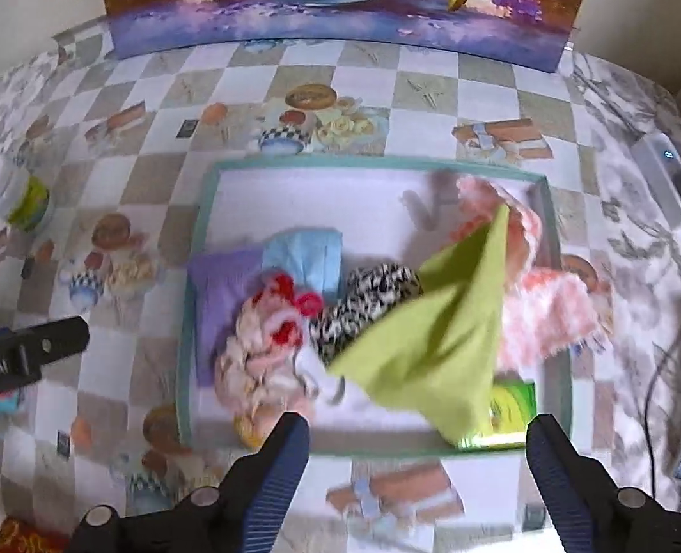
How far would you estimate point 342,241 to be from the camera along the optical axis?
304 millimetres

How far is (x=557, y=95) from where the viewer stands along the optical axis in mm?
369

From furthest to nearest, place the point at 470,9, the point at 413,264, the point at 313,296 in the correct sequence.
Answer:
the point at 470,9 → the point at 413,264 → the point at 313,296

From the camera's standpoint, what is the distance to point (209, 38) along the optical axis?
423 millimetres

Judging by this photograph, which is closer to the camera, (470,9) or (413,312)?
(413,312)

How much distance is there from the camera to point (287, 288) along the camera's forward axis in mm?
272

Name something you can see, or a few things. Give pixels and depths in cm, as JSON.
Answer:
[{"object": "red-and-pink scrunchie", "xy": [286, 312], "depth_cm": 24.8}, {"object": "lime-green cloth", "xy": [446, 337], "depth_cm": 24.3}, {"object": "light blue cloth", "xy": [308, 257], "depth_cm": 30.1}, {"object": "purple cloth", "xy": [219, 286], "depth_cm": 28.5}, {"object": "green packet", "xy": [513, 401], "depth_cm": 25.3}, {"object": "pink fluffy cloth", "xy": [541, 312], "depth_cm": 27.2}]

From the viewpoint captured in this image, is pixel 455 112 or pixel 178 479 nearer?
pixel 178 479

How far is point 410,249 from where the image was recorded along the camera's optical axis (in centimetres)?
32.0

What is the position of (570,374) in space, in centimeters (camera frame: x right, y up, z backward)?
(17.1, -7.2, -25.2)

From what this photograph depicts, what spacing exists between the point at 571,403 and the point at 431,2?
16.76 inches

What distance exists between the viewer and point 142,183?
0.368 m

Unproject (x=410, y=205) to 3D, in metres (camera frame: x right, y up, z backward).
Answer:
(0.059, 0.062, -0.333)

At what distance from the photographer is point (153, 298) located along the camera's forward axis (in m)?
0.327

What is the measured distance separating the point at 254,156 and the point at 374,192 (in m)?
0.124

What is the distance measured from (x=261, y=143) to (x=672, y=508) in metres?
0.545

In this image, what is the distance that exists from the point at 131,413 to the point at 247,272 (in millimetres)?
167

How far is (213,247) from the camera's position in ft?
1.086
